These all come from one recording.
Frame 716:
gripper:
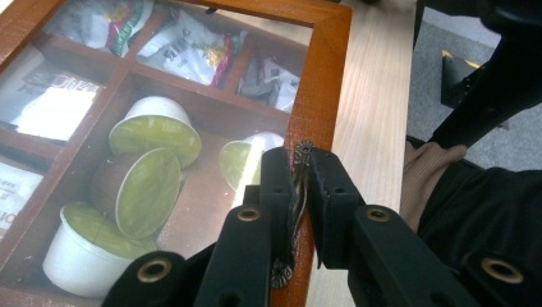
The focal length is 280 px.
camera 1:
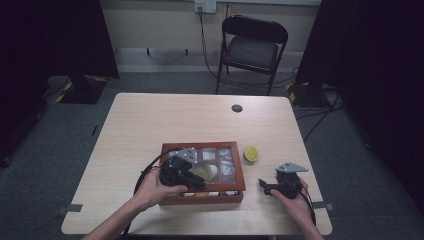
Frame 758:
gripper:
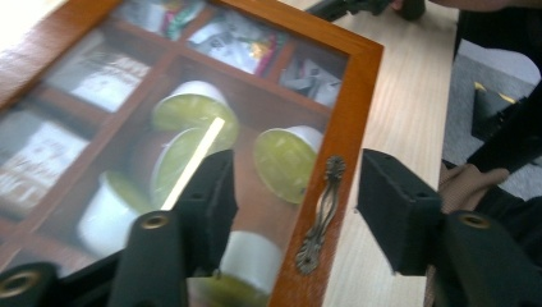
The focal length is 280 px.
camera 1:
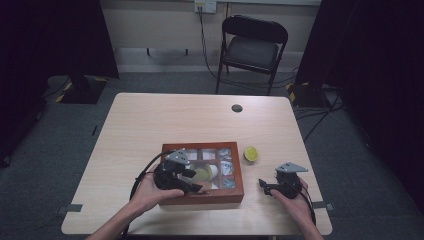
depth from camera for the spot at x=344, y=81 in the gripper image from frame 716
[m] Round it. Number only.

0.28

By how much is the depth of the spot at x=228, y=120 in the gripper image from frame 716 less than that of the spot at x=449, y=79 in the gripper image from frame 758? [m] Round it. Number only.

0.13

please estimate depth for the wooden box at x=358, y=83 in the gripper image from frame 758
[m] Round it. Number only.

0.18

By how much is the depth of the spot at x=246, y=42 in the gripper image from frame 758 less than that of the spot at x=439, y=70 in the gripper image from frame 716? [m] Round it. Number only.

1.12

